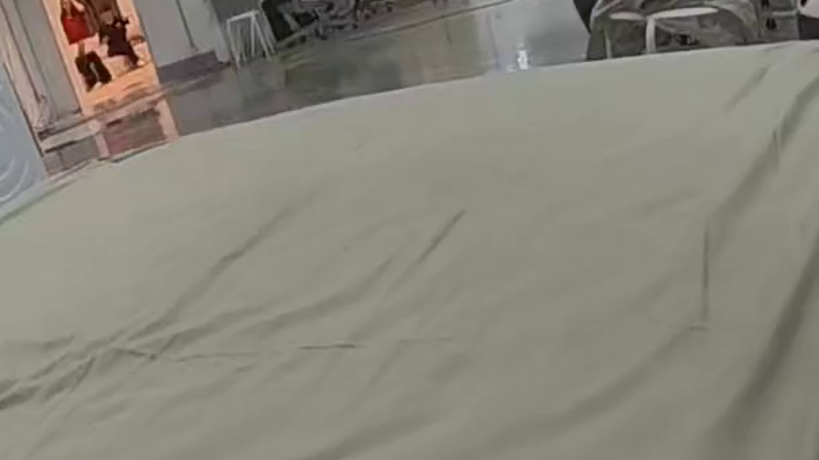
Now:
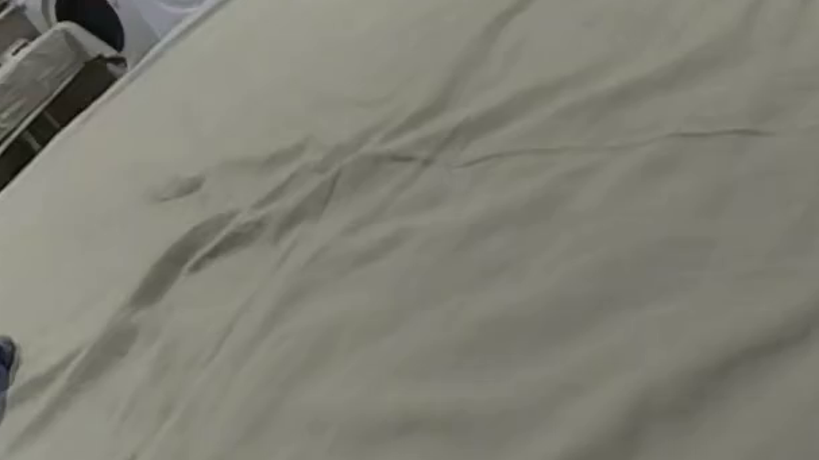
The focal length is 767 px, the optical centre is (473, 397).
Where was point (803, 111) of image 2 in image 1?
[384, 333]
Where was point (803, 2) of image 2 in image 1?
[419, 260]
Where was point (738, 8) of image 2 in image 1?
[376, 264]
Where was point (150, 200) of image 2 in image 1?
out of view
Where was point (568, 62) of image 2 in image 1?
[257, 297]
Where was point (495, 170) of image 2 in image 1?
[192, 366]
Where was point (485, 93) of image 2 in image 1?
[199, 314]
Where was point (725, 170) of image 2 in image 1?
[324, 369]
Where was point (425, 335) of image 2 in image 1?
out of view
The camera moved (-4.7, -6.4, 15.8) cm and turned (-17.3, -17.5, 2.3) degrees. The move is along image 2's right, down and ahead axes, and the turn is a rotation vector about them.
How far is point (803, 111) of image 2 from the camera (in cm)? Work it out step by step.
Same point in image 1: (384, 333)
Lens distortion: too large to triangulate
Depth by eye ≈ 26.3 cm
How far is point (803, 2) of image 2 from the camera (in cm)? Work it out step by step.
Same point in image 1: (419, 260)
Lens distortion: too large to triangulate
Depth by eye ≈ 31.7 cm
